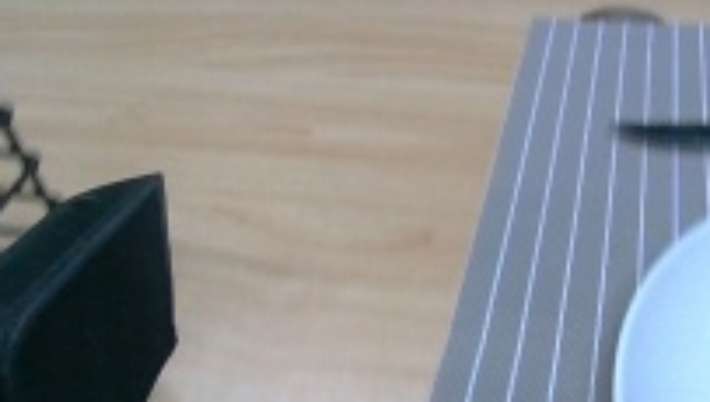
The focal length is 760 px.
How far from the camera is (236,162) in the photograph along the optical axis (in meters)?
0.360

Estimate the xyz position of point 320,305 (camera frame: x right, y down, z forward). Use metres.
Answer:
(-0.013, 0.039, 0.289)

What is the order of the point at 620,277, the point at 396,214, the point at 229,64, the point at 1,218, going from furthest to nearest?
the point at 229,64, the point at 1,218, the point at 396,214, the point at 620,277

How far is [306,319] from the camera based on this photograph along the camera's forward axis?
28.5 cm

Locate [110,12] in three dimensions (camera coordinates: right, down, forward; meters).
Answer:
(-0.156, -0.121, 0.491)

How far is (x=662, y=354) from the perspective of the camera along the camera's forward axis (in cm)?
23.4

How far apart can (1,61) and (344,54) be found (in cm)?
21.2

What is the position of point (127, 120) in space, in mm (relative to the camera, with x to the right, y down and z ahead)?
(-117, -42, 397)

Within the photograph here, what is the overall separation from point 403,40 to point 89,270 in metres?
0.359

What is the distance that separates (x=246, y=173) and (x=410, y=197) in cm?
8.0

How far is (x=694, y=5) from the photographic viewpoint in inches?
15.96

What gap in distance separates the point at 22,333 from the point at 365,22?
39.0 cm

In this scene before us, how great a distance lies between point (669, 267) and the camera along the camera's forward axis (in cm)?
25.2

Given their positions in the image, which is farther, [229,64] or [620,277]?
[229,64]

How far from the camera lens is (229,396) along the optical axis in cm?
26.5

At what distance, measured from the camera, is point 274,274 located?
0.998ft

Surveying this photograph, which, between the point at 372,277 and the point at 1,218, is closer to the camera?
the point at 372,277

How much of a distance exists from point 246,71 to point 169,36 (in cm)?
7.1

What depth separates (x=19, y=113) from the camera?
41.8 cm

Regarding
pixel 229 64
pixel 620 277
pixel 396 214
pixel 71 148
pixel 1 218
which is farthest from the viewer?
pixel 229 64

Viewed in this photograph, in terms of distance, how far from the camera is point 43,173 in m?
0.376

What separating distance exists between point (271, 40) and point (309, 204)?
146mm

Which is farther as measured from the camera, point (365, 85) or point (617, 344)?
point (365, 85)
